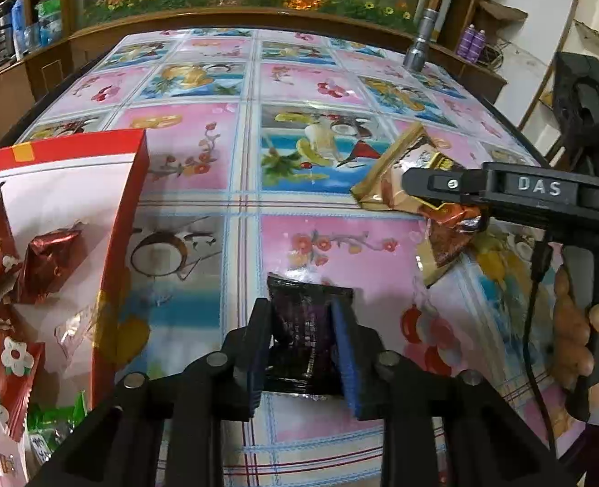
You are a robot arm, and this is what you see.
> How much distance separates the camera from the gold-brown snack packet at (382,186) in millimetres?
In this image, the depth of the gold-brown snack packet at (382,186) is roughly 185 mm.
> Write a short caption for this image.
Grippers handling snacks on a patterned table
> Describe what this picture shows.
A black gripper reaches around a small dark packet on a table with a colourful patterned cover, with a red-edged box of wrapped sweets on the left and another gripper handling gold-brown packaging on the right.
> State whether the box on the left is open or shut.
The box is open.
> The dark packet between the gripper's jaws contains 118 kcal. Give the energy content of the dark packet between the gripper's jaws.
118 kcal
